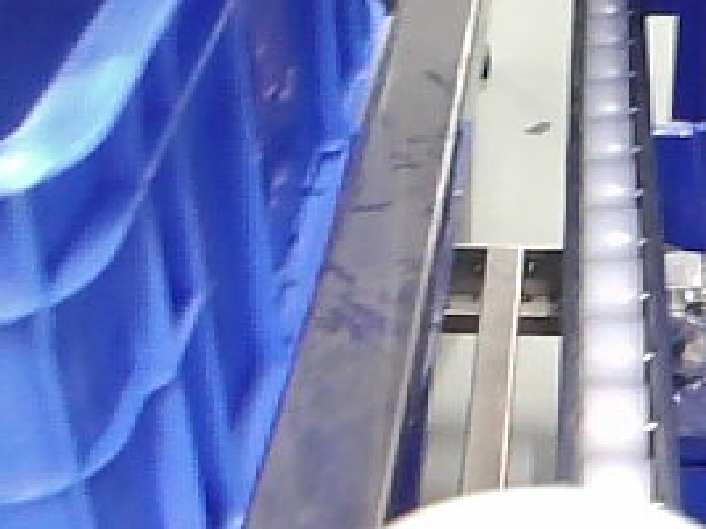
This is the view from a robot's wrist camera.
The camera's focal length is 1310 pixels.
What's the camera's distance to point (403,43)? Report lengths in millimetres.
About 591 millimetres.

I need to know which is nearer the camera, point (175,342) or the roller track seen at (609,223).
Point (175,342).

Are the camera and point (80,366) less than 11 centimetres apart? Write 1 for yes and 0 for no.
0

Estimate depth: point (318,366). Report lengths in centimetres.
About 42.0 centimetres.

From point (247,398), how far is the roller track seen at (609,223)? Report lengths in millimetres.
About 180 millimetres.

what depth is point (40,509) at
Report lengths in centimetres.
About 28.6 centimetres.

